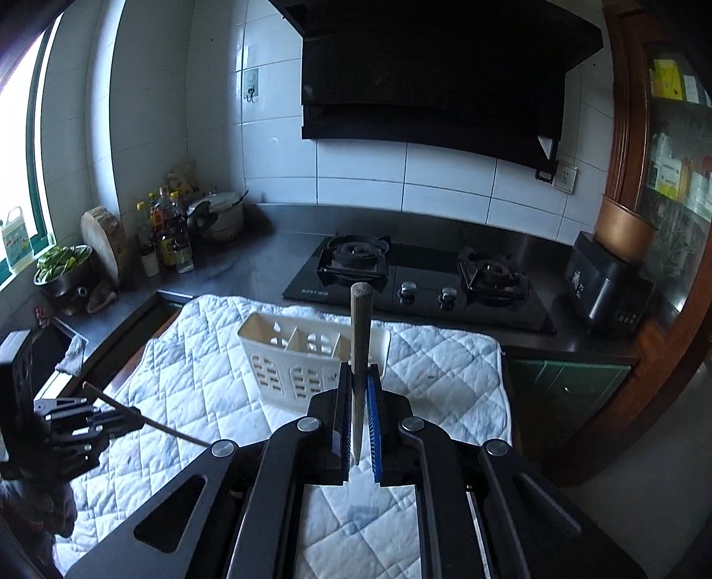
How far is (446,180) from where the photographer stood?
2.864 feet

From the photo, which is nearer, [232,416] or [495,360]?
[232,416]

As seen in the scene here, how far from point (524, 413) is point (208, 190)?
1.526m

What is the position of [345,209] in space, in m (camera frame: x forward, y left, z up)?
(0.991, 0.035, 0.354)

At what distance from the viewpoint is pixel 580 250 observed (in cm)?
62.8

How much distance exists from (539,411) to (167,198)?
141.7cm

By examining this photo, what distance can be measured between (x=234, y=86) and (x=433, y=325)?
116.4cm

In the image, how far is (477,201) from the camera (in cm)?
88.9

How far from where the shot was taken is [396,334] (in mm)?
554

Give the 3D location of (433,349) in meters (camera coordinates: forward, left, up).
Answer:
(0.522, -0.155, -0.091)

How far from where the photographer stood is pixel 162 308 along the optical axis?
746mm

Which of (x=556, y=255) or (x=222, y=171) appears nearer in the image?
(x=556, y=255)

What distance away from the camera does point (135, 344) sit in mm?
637

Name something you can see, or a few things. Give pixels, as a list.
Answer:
- black cooker (610, 290)
- gas hob (418, 276)

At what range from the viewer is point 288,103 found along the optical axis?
2.642ft

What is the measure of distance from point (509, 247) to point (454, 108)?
55.4 cm

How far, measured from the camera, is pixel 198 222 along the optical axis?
2.702 feet

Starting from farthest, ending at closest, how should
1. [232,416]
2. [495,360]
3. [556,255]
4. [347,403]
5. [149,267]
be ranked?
[556,255] → [149,267] → [495,360] → [232,416] → [347,403]
